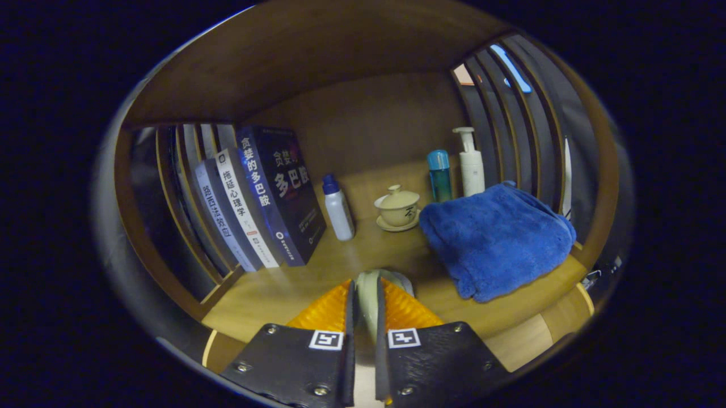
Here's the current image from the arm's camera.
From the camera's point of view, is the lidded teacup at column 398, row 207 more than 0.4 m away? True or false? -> false
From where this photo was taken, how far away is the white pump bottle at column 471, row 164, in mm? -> 292 mm
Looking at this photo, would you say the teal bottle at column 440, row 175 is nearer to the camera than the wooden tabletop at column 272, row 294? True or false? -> false
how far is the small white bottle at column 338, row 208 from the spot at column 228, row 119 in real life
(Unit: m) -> 0.376 m
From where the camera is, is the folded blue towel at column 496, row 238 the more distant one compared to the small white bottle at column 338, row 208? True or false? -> false
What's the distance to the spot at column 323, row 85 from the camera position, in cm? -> 30.9 cm
